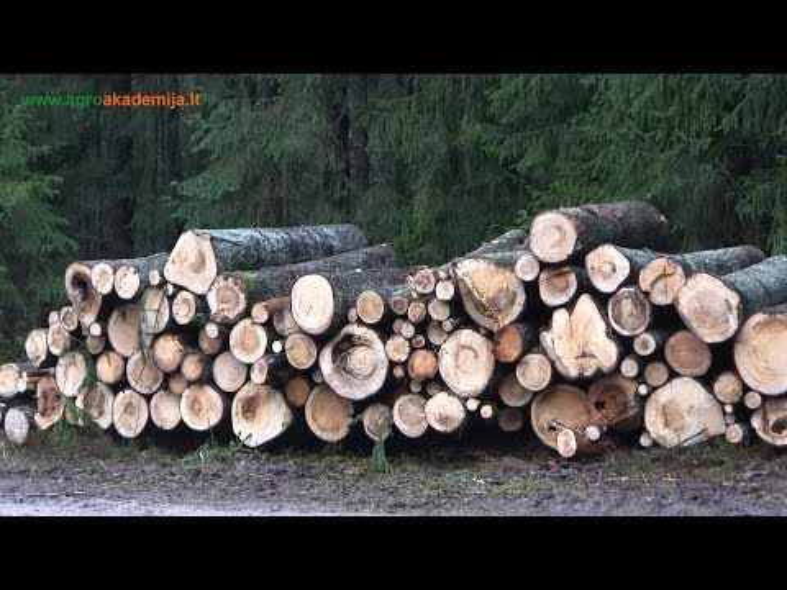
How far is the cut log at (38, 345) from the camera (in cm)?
1189.1
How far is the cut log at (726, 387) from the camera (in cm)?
927.3
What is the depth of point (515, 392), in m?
10.094
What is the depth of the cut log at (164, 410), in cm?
1101.6
